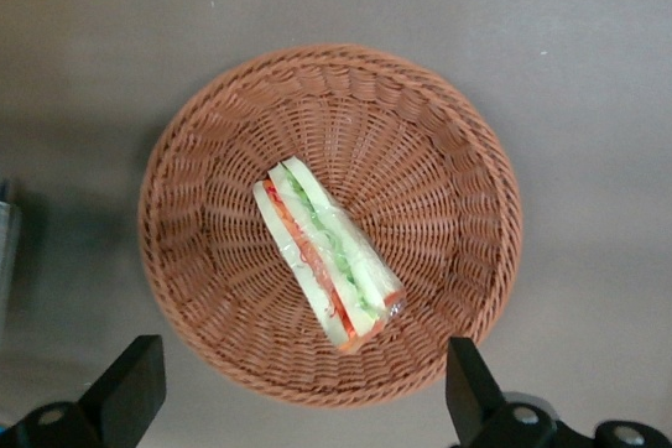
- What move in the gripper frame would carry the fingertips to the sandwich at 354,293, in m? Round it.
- 0.02 meters to the right, 0.04 meters down, 0.14 meters forward
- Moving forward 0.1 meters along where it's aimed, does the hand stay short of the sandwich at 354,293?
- Yes
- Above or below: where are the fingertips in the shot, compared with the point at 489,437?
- Above
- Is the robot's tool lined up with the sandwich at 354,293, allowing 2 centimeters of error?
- No
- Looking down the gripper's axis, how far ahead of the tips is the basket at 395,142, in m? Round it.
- Roughly 0.24 meters
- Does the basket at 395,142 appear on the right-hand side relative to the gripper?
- Yes
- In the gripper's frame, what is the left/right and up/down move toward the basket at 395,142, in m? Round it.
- 0.05 meters to the right, 0.05 meters up
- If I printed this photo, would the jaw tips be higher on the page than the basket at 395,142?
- No
